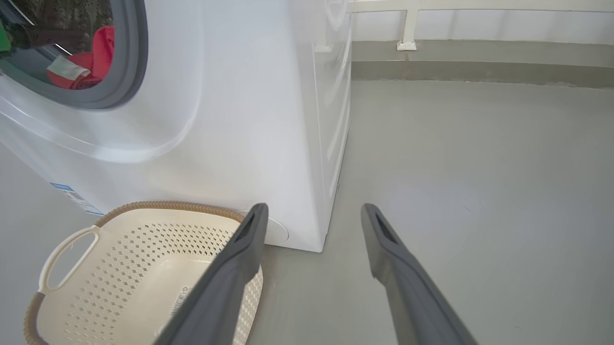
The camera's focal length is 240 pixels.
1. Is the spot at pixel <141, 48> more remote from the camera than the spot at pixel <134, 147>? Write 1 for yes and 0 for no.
0
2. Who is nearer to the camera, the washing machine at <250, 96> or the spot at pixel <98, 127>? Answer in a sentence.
Pretty sure it's the washing machine at <250, 96>.
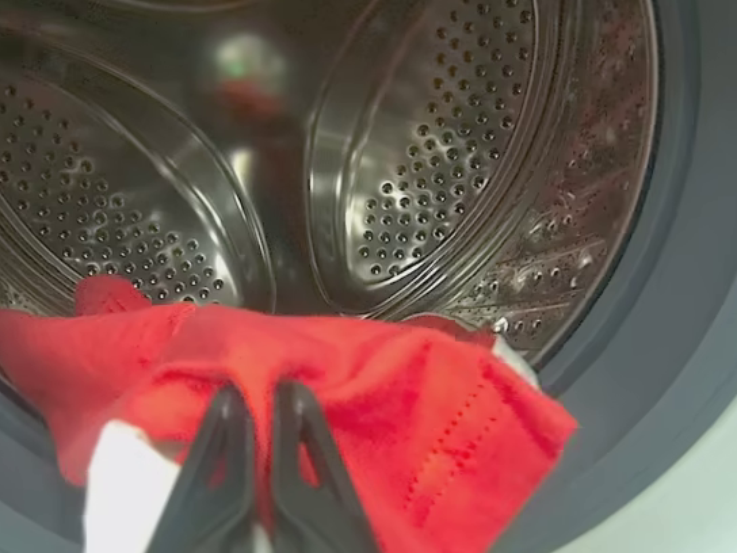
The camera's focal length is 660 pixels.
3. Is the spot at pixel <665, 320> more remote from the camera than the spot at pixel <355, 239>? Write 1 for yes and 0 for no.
0
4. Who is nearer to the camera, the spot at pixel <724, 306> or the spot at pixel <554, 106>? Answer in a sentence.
Pretty sure it's the spot at pixel <724, 306>.
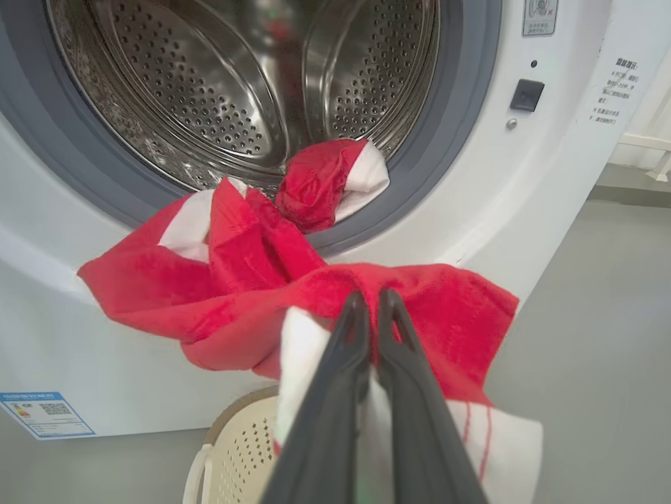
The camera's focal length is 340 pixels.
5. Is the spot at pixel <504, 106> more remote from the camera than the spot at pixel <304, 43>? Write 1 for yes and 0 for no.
0
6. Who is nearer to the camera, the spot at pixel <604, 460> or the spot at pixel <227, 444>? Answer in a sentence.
Pretty sure it's the spot at pixel <227, 444>.
